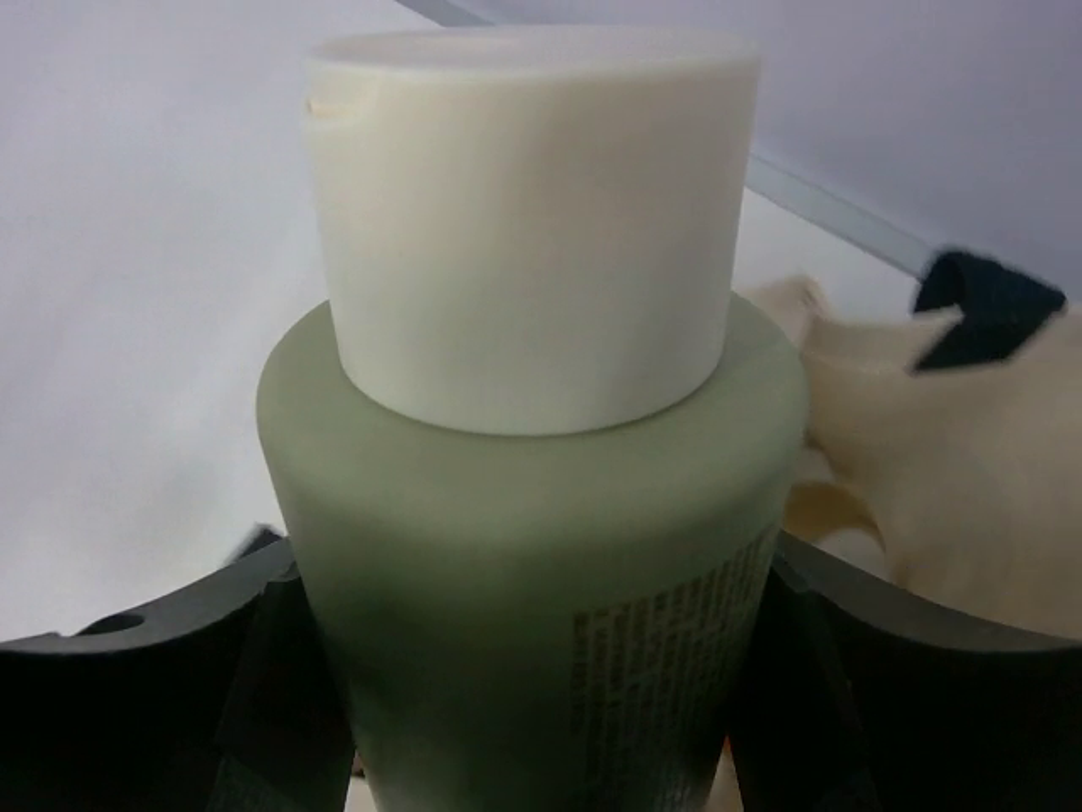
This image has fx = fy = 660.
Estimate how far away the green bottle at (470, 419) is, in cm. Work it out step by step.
Actual size: about 6.1 cm
Edge pixels: (259, 419), (803, 419)
Apparent size = 803 - 259 = 544 px
Depth = focal length * actual size / apparent size = 660 * 6.1 / 544 = 7.4 cm
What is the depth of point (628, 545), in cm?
6.3
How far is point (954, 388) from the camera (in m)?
0.24
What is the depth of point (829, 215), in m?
0.41
